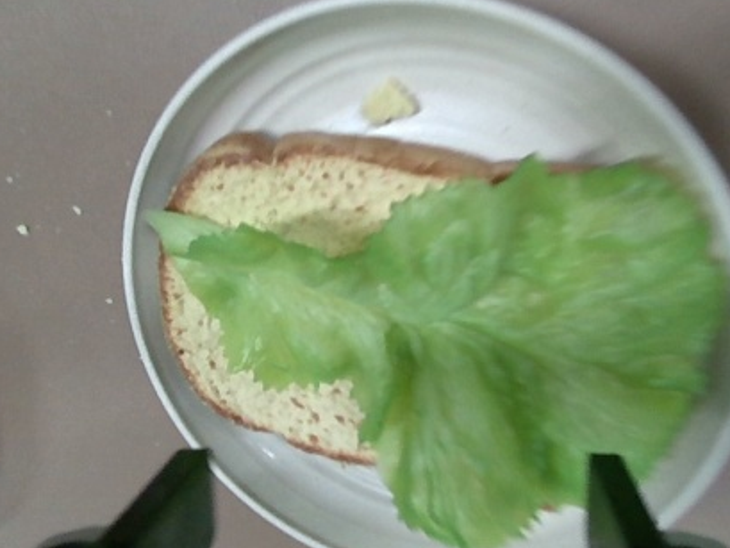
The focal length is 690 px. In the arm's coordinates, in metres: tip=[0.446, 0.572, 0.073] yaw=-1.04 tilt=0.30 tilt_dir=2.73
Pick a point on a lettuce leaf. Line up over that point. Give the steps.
Lettuce leaf: at (522, 327)
Spot straight below the gripper: (440, 403)
Gap right in the image ~ 0.021 m
Gap up in the image ~ 0.020 m
Image right, in the arm's axes = (cos(yaw), sin(yaw)) = (cos(-1.04), sin(-1.04)) = (0.506, -0.862)
Image up, in the arm's axes = (-sin(yaw), cos(yaw)) = (0.862, 0.506)
Move = gap right * image right + gap up * image up = 0.021 * (0.506, -0.862) + 0.020 * (0.862, 0.506) = (0.028, -0.008) m
Target = tip + move = (0.446, 0.572) + (0.028, -0.008) = (0.474, 0.564) m
Length of the move = sqrt(0.028**2 + (-0.008)**2) = 0.029 m
Lined up before the move (within 0.02 m)? 0.029 >= 0.02, so no
